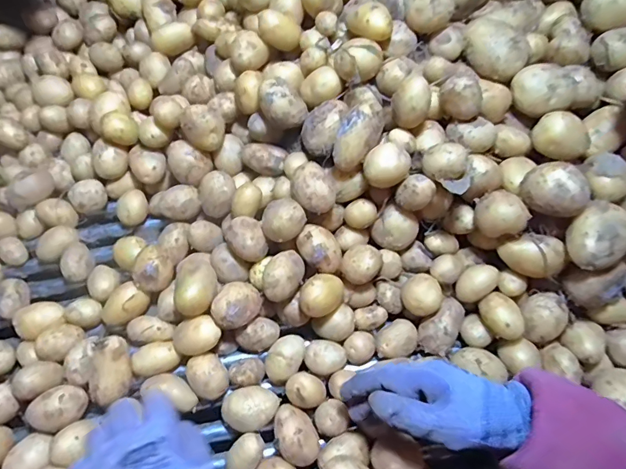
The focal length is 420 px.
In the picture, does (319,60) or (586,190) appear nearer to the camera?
(586,190)

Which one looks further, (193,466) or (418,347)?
(418,347)

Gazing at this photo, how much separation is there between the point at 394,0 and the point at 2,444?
590 millimetres

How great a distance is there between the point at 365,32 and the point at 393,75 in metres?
0.053

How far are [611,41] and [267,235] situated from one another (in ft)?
1.300

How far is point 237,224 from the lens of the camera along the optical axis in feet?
1.424

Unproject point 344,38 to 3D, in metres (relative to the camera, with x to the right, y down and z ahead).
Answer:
(0.035, -0.224, 0.479)

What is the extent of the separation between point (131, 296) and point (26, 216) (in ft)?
0.563

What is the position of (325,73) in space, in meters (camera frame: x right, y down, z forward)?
(0.013, -0.172, 0.447)

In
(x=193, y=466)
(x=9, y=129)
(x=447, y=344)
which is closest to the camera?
(x=193, y=466)

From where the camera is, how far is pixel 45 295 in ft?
1.565

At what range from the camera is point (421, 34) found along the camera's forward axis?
45.5 centimetres

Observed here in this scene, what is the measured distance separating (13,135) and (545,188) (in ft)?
1.899

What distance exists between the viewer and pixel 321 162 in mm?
452

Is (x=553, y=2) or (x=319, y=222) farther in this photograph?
(x=553, y=2)

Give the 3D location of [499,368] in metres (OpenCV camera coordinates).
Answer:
(0.183, 0.132, 0.430)

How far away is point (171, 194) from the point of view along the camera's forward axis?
467mm

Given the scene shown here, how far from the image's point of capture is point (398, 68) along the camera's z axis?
1.416 feet

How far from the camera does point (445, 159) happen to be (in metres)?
0.402

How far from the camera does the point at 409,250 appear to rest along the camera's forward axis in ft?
1.562

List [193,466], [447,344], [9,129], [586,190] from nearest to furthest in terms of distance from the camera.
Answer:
[193,466], [586,190], [447,344], [9,129]

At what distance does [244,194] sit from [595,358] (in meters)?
0.382

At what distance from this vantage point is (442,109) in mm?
430
